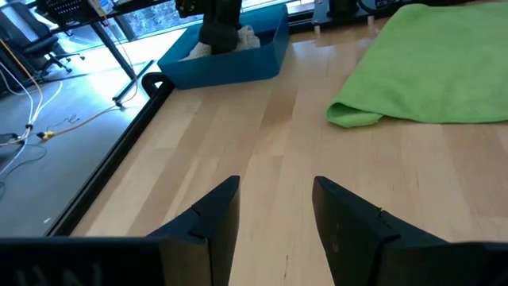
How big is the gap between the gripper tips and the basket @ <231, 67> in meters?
0.411 m
